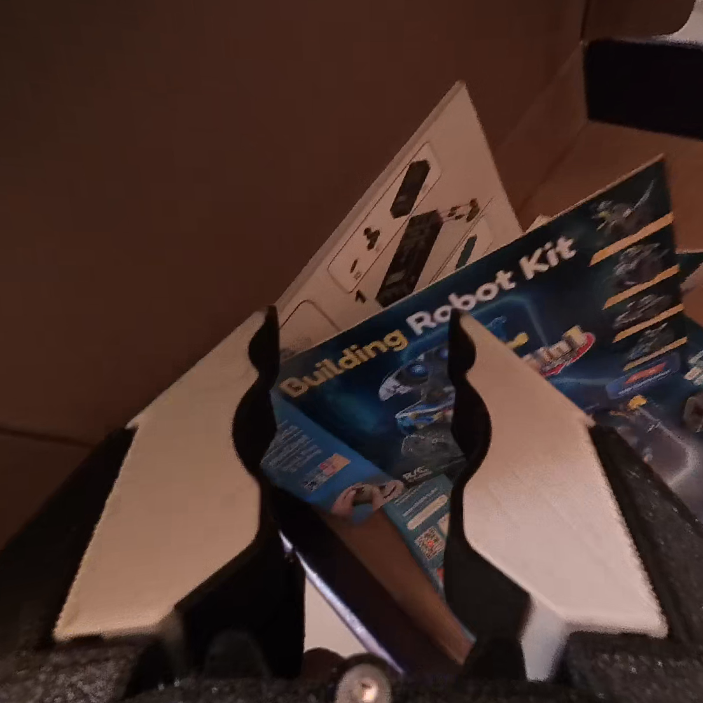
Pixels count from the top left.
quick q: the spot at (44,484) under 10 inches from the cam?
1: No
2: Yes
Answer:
2
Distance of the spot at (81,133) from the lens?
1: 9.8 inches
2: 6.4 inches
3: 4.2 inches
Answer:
3
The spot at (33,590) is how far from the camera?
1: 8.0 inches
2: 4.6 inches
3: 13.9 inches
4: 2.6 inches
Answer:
4
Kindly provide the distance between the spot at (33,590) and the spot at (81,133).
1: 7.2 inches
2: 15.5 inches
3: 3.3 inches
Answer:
3
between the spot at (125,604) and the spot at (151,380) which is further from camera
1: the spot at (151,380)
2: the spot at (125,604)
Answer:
1
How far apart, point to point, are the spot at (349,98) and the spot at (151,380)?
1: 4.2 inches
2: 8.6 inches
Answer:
1
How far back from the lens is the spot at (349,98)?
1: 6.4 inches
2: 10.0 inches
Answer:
1
